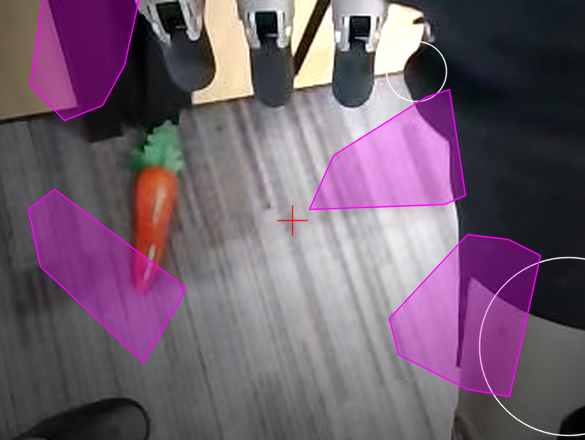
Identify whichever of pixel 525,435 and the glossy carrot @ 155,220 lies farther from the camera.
The glossy carrot @ 155,220
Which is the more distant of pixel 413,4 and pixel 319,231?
Pixel 319,231
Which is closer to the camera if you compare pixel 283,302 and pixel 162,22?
Pixel 162,22
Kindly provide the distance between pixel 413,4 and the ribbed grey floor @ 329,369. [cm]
60cm
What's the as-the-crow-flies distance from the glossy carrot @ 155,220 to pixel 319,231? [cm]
20cm
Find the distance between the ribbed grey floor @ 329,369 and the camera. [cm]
63cm
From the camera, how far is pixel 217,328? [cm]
61cm
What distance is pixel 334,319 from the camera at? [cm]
65cm
